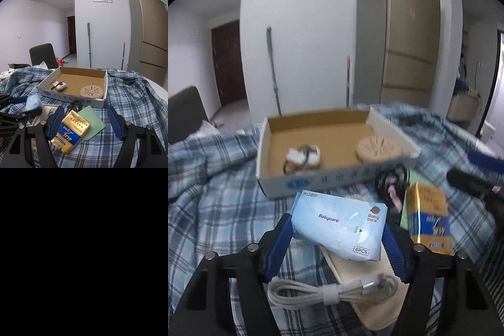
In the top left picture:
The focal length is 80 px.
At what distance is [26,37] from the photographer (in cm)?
131.6

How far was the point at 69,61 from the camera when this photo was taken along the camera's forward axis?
10.002ft

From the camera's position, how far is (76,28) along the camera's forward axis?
44.24 inches

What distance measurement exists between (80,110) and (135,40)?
1193 mm

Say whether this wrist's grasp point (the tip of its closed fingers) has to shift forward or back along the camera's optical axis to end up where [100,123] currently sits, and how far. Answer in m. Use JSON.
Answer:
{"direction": "forward", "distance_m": 0.044}

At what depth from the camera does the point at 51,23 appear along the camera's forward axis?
6.744ft

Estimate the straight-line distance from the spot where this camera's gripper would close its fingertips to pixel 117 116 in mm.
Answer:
56

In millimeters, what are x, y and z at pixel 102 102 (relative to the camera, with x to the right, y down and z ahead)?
(49, 50, 211)

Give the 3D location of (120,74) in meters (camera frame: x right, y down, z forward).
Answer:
(0.169, -0.046, 0.340)

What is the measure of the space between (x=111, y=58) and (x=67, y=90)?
1232 mm

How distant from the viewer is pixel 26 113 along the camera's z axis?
0.112 metres

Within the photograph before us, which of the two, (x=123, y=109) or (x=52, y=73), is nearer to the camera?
(x=123, y=109)

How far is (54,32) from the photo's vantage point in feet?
7.880

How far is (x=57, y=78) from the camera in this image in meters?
0.382

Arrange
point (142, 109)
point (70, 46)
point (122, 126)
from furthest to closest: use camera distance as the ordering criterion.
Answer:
point (70, 46)
point (142, 109)
point (122, 126)

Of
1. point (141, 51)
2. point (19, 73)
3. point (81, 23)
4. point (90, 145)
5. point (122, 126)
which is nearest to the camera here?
point (122, 126)

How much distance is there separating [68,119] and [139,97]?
242 mm

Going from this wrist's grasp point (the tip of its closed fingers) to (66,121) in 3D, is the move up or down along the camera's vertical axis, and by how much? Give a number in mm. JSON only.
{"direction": "down", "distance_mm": 37}

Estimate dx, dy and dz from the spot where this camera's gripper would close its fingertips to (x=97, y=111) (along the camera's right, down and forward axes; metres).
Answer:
(0.037, 0.039, 0.093)

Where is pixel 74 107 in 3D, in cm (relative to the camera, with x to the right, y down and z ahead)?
(-2.7, 6.5, 21.4)

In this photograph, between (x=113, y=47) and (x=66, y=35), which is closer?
(x=113, y=47)

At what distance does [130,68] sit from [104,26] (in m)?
0.810

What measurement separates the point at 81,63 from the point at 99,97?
1302 mm

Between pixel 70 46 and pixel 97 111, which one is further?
pixel 70 46

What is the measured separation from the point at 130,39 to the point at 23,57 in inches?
88.53

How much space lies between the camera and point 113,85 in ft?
1.058

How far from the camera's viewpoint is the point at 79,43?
127.6 cm
